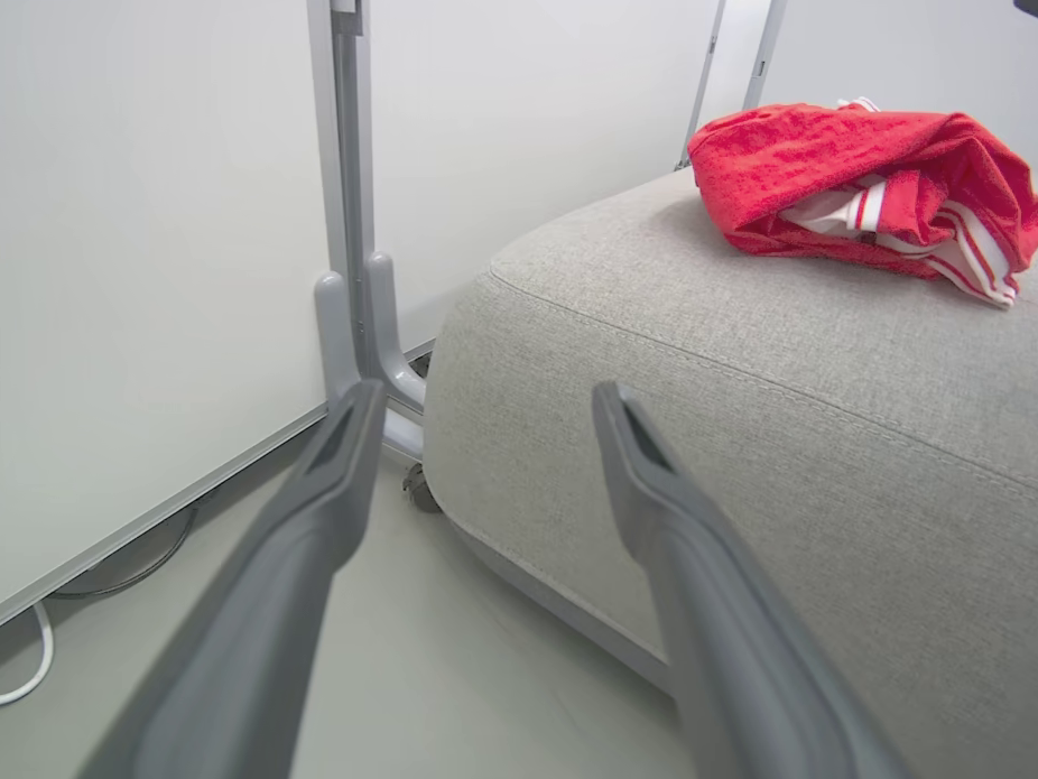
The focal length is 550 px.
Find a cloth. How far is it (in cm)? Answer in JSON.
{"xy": [853, 183], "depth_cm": 33.9}
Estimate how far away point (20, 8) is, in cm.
31.2
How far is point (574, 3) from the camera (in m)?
0.795
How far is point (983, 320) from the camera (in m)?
0.311
